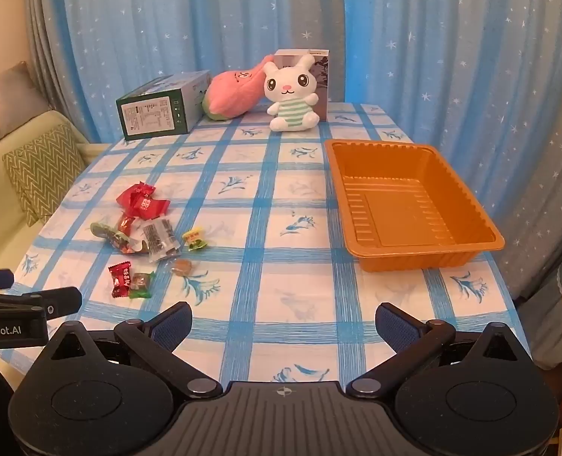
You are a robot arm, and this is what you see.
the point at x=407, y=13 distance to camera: 57.4 cm
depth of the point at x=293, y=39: 71.1 cm
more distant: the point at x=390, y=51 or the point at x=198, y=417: the point at x=390, y=51
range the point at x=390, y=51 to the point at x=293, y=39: 29.6 cm
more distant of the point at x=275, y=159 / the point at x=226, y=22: the point at x=226, y=22
